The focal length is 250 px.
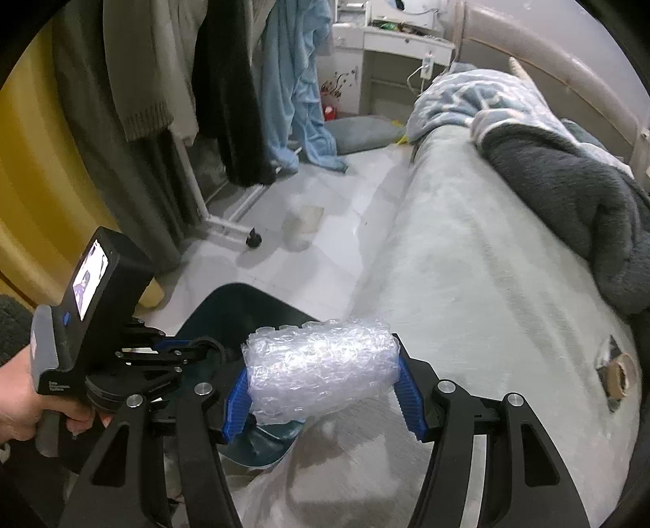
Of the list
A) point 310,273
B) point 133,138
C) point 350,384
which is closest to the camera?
point 350,384

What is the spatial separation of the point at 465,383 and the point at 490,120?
38.8cm

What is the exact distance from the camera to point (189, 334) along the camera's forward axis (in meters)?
0.34

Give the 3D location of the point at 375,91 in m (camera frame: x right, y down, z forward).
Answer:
(0.351, -1.243, 1.353)

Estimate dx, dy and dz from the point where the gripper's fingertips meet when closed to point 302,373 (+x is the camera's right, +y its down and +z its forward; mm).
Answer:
(-9, -1, -45)

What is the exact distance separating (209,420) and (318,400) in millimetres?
39

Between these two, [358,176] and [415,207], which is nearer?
[415,207]

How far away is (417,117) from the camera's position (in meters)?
0.57

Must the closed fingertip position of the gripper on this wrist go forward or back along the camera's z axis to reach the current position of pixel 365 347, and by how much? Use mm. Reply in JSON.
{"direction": "back", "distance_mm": 36}

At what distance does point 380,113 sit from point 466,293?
174.8 cm

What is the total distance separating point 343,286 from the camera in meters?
0.70

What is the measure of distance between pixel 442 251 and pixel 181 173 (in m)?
0.72

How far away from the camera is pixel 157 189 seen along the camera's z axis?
1.958ft

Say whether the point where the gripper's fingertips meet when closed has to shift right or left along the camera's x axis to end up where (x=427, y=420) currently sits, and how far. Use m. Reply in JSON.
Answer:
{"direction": "right", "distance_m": 0.030}

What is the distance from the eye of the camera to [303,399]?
81mm

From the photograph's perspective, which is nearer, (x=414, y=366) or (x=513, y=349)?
(x=414, y=366)

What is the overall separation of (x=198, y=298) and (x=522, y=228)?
766 mm

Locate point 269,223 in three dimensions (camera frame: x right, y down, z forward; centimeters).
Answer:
(-19.3, -17.5, 84.8)

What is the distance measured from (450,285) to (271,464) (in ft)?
0.91

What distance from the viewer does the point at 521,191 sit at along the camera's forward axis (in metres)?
0.25

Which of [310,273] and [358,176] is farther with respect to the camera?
[358,176]

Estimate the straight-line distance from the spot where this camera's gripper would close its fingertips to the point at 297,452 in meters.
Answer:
0.11

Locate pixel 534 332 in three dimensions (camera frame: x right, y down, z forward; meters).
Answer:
(0.175, 0.049, 0.149)

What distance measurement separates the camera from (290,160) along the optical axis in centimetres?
97.8

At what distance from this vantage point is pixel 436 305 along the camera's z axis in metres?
0.18

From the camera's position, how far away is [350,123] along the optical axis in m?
1.18

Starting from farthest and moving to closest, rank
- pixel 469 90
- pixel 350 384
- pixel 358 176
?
pixel 358 176 → pixel 469 90 → pixel 350 384
